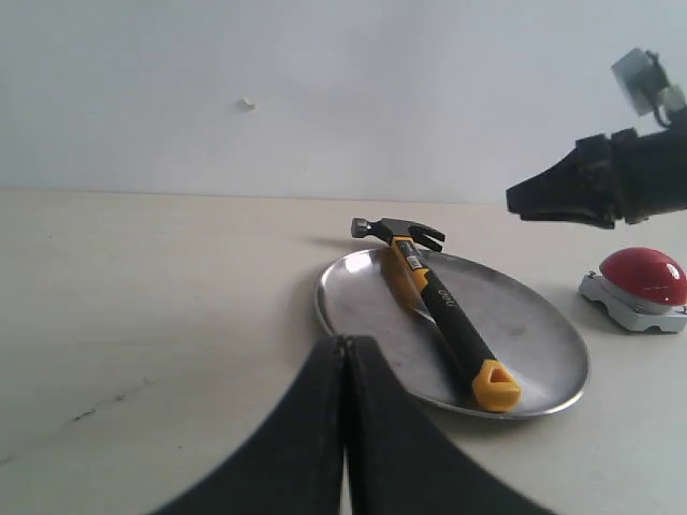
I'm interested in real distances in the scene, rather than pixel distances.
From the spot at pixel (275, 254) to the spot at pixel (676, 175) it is 0.38 meters.
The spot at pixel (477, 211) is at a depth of 0.81 meters.
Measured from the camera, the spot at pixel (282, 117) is 0.67 meters away.
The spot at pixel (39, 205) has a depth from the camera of 0.59 meters.
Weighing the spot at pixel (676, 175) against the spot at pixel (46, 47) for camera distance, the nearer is the spot at pixel (676, 175).
